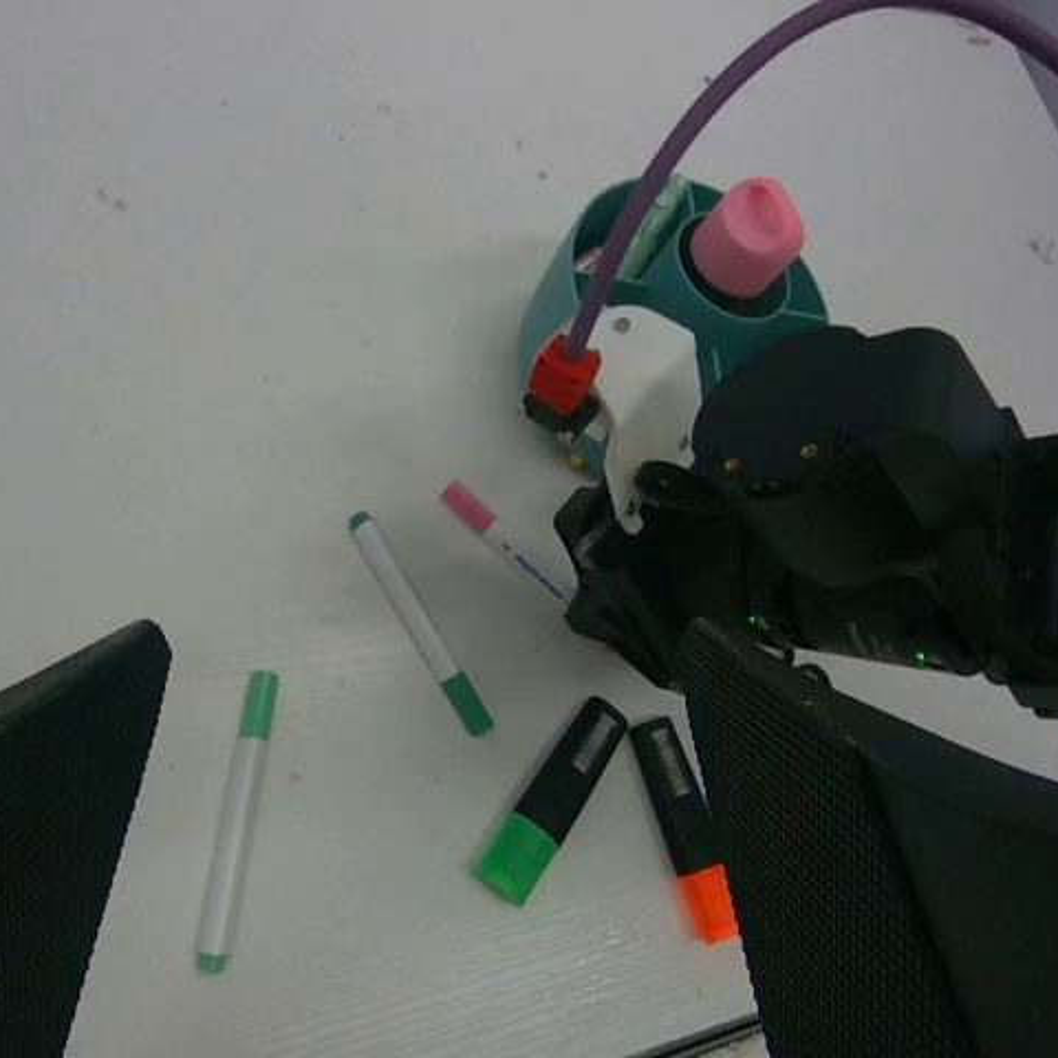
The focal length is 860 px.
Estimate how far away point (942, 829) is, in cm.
7.2
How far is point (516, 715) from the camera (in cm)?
42.0
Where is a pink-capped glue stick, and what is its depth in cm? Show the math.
Pixel: (748, 241)
Opposite edges: (716, 205), (783, 272)
Size in pixels = √((783 - 716)² + (272 - 205)²) = 95 px
Actual size ≈ 4.1 cm
Depth = focal length · actual size / size in pixels = 860 · 4.1 / 95 = 37.1 cm
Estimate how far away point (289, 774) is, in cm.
37.9
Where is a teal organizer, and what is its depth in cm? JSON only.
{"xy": [728, 331], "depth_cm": 39.9}
